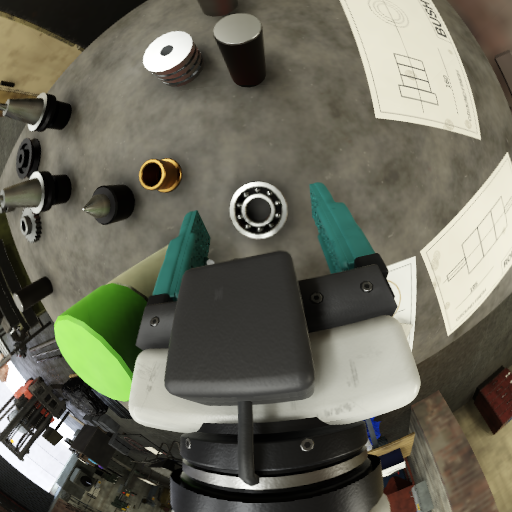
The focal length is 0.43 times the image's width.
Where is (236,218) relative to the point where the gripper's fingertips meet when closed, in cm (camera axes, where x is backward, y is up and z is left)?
(-7.3, 0.8, 2.1)

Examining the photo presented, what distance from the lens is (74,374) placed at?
209.1 centimetres

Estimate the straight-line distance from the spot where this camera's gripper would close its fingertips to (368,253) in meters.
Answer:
0.09

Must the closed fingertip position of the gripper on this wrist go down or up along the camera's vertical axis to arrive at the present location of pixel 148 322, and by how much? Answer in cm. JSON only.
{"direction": "down", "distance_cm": 5.8}

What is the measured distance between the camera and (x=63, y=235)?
0.888ft

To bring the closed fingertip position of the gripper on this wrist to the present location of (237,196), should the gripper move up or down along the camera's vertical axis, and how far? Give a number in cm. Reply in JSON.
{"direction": "up", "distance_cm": 3.0}

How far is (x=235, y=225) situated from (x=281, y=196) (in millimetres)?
57

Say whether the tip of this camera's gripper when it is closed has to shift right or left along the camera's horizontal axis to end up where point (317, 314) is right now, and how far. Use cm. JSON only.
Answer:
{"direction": "right", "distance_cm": 1.9}

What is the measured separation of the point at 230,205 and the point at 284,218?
58mm

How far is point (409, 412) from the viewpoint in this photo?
1836 mm

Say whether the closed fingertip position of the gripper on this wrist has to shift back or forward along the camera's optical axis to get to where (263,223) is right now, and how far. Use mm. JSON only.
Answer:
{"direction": "forward", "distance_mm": 71}

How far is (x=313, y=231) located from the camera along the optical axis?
242 mm

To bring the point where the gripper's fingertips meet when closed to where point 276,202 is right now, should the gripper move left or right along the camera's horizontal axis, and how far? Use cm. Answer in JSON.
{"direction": "right", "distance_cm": 2.1}

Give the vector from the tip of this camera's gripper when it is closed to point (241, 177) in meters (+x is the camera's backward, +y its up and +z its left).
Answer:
(-0.074, 0.055, 0.016)

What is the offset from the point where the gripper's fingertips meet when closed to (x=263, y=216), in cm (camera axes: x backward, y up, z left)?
(-8.6, 1.2, -0.8)

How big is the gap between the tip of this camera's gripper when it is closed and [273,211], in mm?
70

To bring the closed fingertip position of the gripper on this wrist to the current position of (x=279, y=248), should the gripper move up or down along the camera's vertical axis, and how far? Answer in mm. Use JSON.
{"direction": "down", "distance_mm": 23}

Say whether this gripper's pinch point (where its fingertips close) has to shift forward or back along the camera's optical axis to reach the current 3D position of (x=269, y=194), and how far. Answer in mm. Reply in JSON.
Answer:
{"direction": "forward", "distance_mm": 66}

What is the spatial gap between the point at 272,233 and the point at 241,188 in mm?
57

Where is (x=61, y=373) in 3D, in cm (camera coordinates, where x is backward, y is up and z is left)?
(-222.9, -197.1, 326.3)
